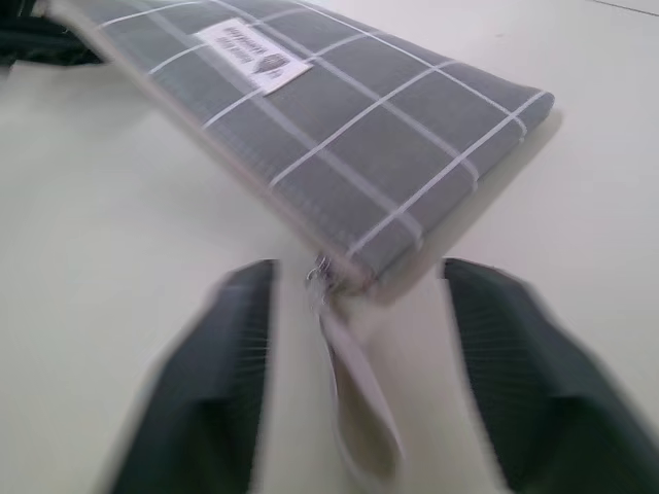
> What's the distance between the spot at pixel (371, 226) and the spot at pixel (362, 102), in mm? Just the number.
64
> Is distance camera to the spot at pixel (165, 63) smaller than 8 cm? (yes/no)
no
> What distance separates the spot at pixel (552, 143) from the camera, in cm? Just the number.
16.9
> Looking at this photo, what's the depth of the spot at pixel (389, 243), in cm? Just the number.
13.0
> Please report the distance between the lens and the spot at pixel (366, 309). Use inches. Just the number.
5.1
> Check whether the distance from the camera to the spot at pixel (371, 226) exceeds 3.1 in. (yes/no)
yes
